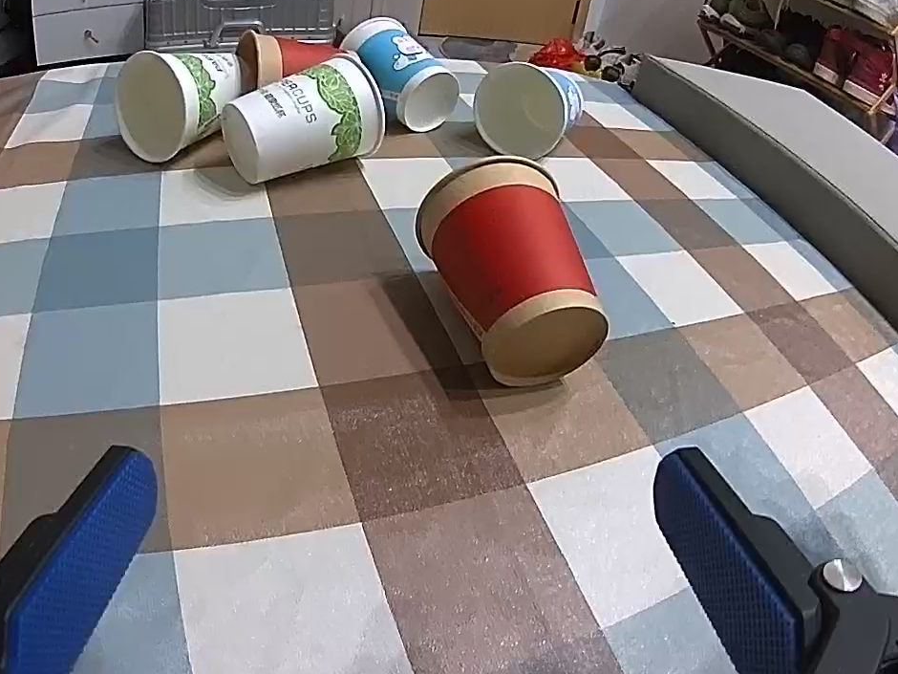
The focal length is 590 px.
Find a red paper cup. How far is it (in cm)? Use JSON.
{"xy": [513, 269], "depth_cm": 22.4}
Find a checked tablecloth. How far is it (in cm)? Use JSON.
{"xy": [260, 400], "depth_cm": 21.8}
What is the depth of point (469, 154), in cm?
41.3
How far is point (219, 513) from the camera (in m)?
0.178
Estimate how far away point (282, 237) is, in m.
0.303
